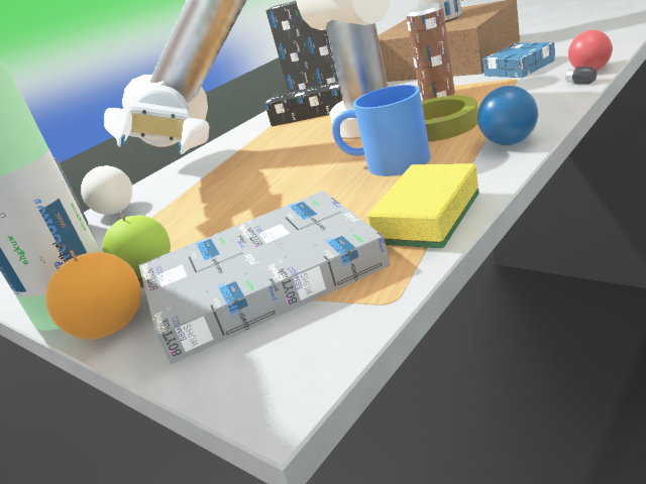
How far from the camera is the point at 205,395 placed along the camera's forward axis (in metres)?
0.42

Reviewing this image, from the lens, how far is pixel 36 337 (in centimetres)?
55.4

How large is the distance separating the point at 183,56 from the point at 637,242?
57.04 inches

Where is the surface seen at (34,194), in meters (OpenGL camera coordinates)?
(-0.253, 0.042, -0.506)

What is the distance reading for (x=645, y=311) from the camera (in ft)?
5.42

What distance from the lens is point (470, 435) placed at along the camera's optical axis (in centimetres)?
143.1

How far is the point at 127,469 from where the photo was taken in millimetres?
1619

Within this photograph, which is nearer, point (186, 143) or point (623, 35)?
point (186, 143)

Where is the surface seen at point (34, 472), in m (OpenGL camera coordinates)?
(-0.852, -0.682, -1.702)

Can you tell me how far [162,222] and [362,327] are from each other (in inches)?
14.99

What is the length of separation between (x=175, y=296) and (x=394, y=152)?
1.004 feet

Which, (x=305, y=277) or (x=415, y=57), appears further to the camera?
(x=415, y=57)

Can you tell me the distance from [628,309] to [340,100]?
1.21m

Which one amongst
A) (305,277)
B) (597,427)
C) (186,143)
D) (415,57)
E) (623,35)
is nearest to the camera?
(305,277)

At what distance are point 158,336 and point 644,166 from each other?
151.5cm

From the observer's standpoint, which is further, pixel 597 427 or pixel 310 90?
pixel 597 427

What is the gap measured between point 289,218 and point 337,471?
105.2cm

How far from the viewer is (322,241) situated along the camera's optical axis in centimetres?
51.2

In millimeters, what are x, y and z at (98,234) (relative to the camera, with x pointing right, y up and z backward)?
(-292, 10, -748)

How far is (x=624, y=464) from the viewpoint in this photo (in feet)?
4.14

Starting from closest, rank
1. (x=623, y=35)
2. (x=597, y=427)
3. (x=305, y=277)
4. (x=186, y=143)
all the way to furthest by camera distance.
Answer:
1. (x=305, y=277)
2. (x=186, y=143)
3. (x=623, y=35)
4. (x=597, y=427)

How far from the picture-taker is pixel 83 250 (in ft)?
1.80

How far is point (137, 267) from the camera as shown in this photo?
575 mm
